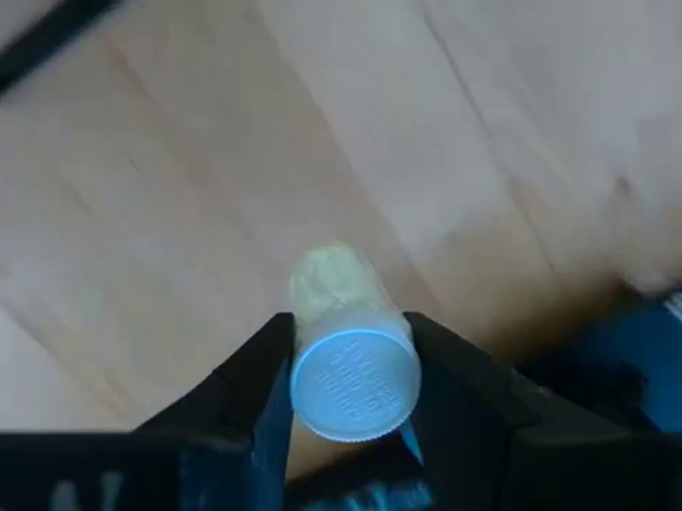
The depth of the point at [382, 178] exceeds that of the point at [245, 410] by 113 mm.
distance from the point at [132, 237] to the point at [228, 33] is roughly 85 mm
Relative to the camera, the point at [674, 284] sits at a depth of 200 mm.
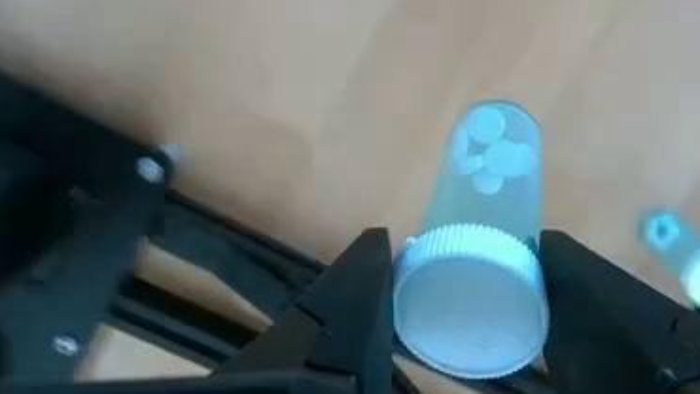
The depth of the point at [470, 14] exceeds that of the point at [328, 368] by 226 mm.
distance from the point at [470, 14] to the point at [328, 368] is roughly 256 mm
Relative to the camera, the point at [651, 105] sits at a depth of 299 mm.
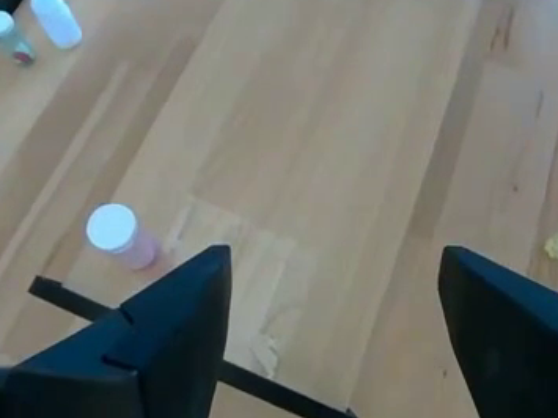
The depth of the point at [533, 205] exceeds that of the point at [293, 5] by 100 mm.
distance from the point at [293, 5] to the point at [352, 162] is roughly 146 mm
Relative to the camera, the point at [217, 318] sits at a depth of 95 mm.
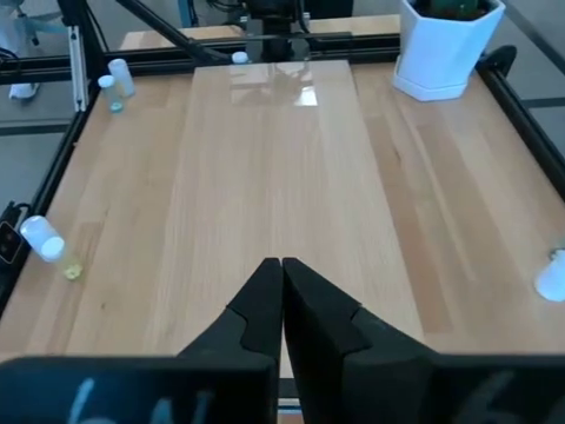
distance from the point at [219, 130] to the point at [550, 70] is roughly 2566 mm
Relative to the camera, the point at [560, 25] sits at a depth of 2626 mm.
